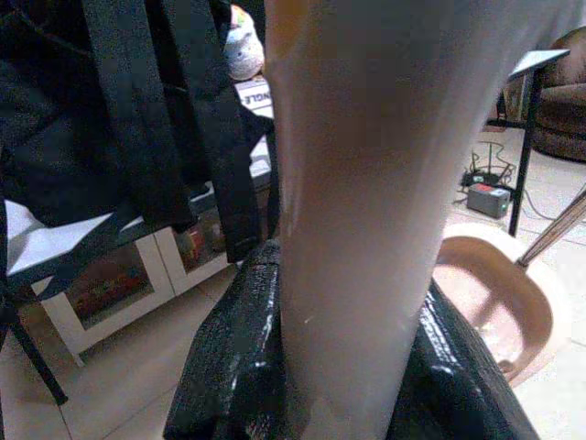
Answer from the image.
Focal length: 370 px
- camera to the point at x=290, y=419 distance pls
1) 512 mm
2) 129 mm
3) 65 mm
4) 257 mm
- 3
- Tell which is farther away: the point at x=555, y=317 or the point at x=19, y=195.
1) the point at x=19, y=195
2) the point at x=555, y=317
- 2
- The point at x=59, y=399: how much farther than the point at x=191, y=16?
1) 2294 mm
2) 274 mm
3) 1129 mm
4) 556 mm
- 4
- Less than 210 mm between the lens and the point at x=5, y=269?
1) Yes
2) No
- 2
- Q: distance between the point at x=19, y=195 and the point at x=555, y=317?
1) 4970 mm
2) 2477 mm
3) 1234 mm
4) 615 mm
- 4
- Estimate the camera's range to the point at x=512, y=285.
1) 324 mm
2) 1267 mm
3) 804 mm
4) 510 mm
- 4
